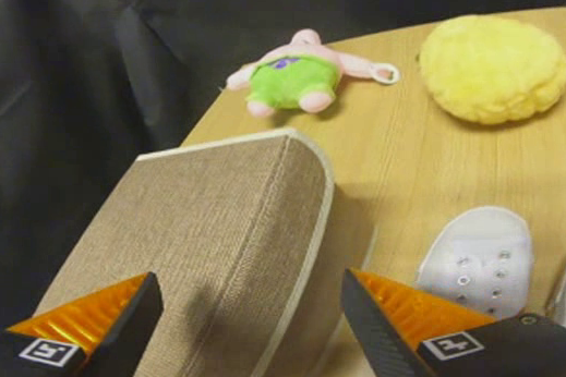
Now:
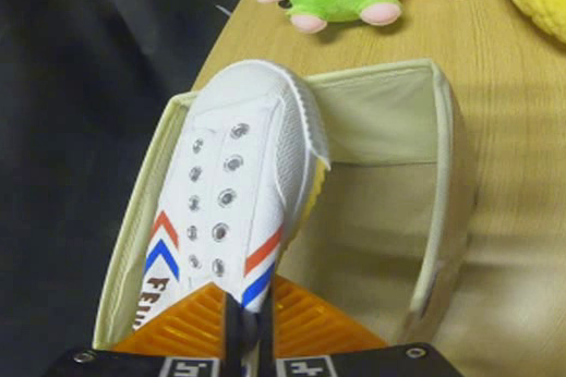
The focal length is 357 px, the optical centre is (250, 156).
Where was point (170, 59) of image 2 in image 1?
[167, 133]
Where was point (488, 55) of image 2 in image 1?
[396, 131]
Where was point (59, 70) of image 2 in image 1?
[69, 126]
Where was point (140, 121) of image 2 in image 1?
hidden
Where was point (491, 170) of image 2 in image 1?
[379, 219]
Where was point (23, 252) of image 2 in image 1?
[4, 276]
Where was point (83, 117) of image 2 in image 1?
[82, 171]
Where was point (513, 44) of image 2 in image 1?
[419, 120]
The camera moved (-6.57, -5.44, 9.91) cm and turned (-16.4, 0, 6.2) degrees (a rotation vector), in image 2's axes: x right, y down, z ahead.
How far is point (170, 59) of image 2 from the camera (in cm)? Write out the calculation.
Match in image 1: (167, 133)
Lens distortion: too large to triangulate
Estimated depth ≈ 92.9 cm
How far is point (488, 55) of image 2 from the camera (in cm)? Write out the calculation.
Match in image 1: (396, 131)
Lens distortion: too large to triangulate
Estimated depth ≈ 28.3 cm
